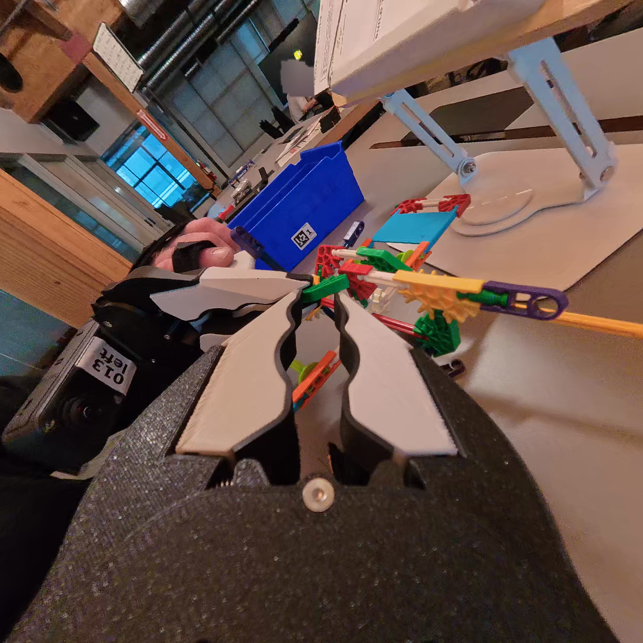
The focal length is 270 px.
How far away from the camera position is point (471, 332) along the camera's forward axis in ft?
0.700

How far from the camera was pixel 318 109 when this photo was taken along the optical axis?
11.752 feet

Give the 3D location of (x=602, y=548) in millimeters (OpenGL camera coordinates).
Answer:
(122, -98, -117)

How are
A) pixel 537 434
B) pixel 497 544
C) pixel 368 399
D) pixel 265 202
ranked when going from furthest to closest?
pixel 265 202, pixel 537 434, pixel 368 399, pixel 497 544

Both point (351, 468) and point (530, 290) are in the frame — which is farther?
point (351, 468)

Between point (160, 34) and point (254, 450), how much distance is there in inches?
262.84

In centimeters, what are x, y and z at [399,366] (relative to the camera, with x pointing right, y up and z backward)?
(2.5, -1.4, -8.7)

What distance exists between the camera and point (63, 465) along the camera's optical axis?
0.146 meters

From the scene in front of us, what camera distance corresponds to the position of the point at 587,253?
193 mm

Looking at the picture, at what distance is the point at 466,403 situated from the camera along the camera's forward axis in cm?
7.5

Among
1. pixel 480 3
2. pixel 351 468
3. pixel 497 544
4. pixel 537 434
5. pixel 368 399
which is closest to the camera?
pixel 497 544

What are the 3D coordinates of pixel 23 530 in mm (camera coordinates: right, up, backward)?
(-277, -195, -251)

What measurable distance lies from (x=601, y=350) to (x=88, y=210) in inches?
202.04

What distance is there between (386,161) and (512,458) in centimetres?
59.9

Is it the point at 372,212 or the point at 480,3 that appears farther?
the point at 372,212

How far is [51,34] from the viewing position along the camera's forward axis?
10.815 ft

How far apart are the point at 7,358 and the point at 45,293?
2.189m

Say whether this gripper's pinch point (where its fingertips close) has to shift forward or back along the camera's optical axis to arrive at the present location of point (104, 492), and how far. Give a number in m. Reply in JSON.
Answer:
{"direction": "back", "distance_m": 0.097}

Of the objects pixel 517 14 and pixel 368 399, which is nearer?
pixel 368 399

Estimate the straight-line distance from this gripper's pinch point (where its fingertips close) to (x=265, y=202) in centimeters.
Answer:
54.1

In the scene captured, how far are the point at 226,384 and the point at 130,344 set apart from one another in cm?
16.7

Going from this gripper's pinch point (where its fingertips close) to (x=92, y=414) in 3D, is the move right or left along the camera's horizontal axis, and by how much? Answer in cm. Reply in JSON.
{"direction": "left", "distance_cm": 13.6}

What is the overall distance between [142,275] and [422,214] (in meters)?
0.183

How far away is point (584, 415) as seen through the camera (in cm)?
14.5

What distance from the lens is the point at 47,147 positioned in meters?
3.622

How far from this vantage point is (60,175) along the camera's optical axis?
3.622 m

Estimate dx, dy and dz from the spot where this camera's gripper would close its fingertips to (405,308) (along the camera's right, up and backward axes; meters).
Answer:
(0.084, -0.002, -0.119)
